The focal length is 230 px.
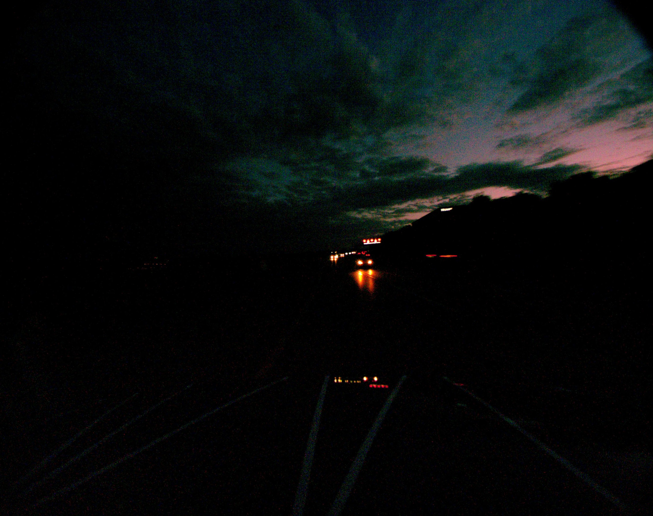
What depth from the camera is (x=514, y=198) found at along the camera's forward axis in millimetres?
47894

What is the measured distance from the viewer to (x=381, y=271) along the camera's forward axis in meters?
23.2

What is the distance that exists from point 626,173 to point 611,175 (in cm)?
202

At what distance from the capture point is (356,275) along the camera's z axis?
66.1ft

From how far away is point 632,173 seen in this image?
27650 millimetres

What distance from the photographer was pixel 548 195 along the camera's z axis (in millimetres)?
39757

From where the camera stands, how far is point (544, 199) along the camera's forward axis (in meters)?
44.4

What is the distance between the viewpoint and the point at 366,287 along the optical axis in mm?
12109

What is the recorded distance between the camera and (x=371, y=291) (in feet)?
34.8

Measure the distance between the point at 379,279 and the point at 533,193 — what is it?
49966 mm

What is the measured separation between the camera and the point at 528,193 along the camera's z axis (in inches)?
1843

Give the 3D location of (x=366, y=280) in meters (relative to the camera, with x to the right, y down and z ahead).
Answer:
(2.70, 1.34, 15.88)

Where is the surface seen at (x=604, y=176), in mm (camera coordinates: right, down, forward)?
(38597, -11641, 31981)

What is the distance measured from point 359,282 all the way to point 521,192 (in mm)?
52444

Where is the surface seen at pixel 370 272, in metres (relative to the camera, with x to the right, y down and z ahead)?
(4.28, 1.16, 22.90)
